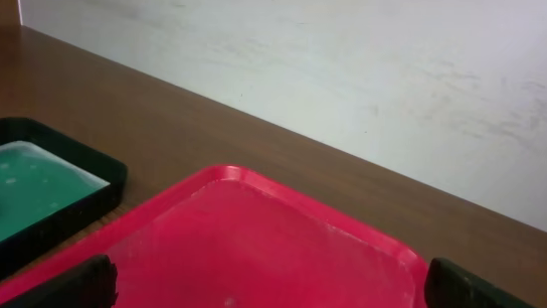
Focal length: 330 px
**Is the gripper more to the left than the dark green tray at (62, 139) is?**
no

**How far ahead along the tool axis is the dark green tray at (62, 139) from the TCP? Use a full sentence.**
In the pointing direction, the distance still to close between the jaws and the dark green tray at (62, 139) is 29.4cm.

